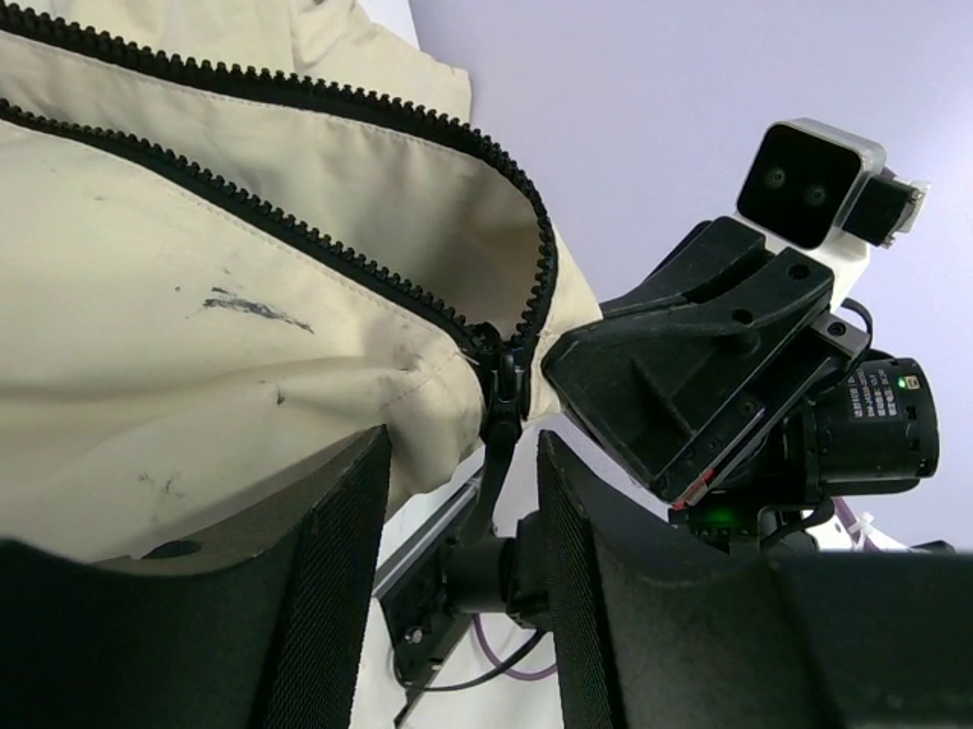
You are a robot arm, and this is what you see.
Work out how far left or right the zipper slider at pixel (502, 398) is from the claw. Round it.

Close to 1 centimetre to the right.

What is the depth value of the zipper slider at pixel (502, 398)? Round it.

Its depth is about 15 centimetres.

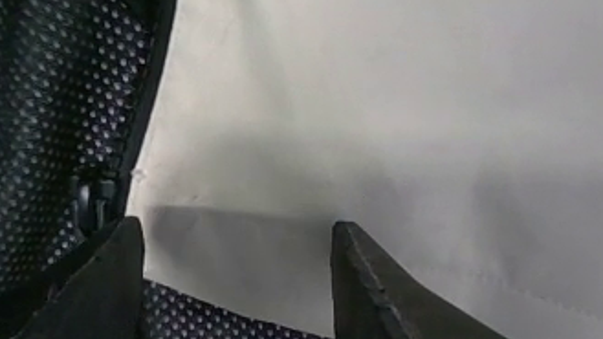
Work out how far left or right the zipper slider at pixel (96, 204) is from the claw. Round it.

Close to 3 centimetres to the left.

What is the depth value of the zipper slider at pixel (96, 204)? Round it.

Its depth is about 15 centimetres.

